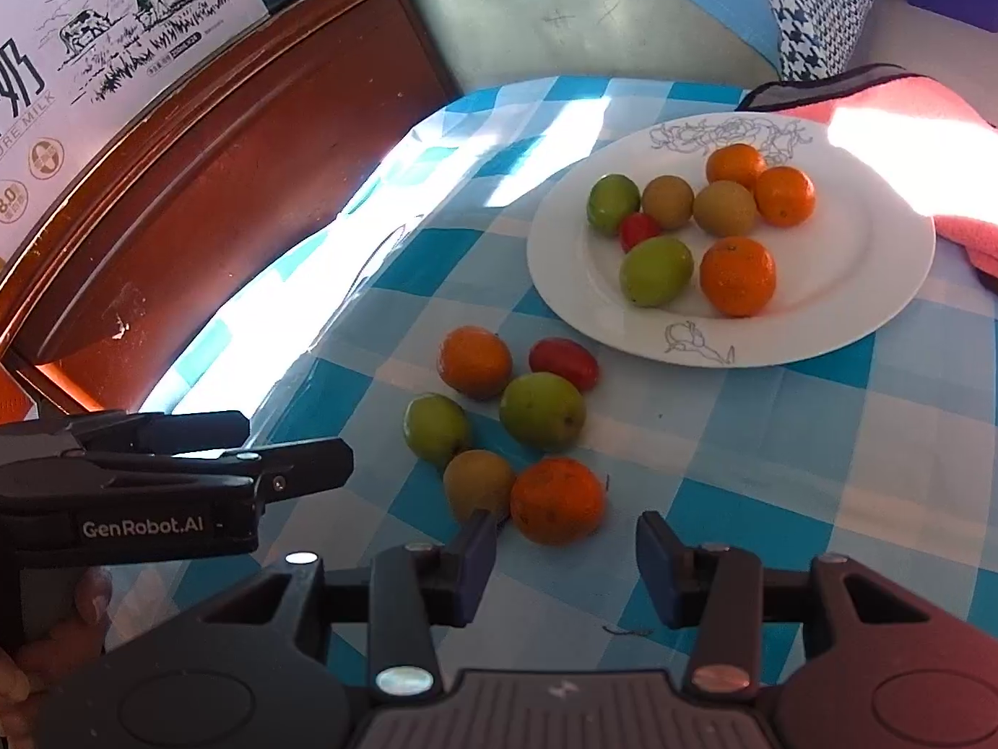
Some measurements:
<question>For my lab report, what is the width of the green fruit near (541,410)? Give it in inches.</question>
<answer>approx. 1.3 inches</answer>
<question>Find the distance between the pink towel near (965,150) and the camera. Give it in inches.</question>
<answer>approx. 8.1 inches</answer>
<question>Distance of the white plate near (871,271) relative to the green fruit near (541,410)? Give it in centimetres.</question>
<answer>approx. 15.1 centimetres</answer>
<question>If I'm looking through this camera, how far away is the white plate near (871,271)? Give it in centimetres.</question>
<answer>approx. 19.8 centimetres</answer>
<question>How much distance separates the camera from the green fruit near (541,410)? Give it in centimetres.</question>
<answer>approx. 19.6 centimetres</answer>
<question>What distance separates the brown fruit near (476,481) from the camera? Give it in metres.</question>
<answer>approx. 0.190 metres</answer>
